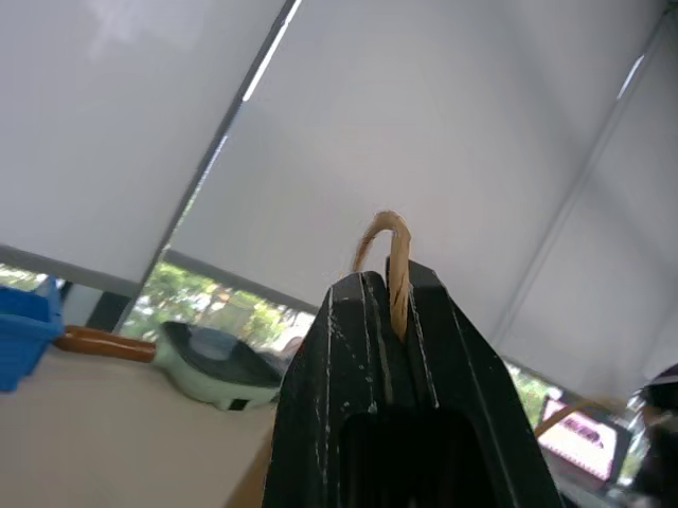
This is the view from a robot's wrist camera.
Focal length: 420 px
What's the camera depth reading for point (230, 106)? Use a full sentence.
Measured from the camera, point (230, 106) is 78.8 cm away.
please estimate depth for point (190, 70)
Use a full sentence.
The z-distance from the camera to point (190, 70) is 71.4 cm.
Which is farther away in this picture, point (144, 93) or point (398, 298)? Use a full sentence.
Of point (144, 93) and point (398, 298), the more remote from the camera is point (144, 93).
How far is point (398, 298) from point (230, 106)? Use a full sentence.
Point (398, 298) and point (230, 106) are 80.0 cm apart.
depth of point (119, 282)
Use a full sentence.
The depth of point (119, 282) is 73.5 cm.
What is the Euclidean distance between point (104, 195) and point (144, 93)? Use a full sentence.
Between point (104, 195) and point (144, 93), the distance is 17.8 cm.
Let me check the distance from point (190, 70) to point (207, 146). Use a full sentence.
The distance of point (190, 70) from point (207, 146) is about 13.2 cm.
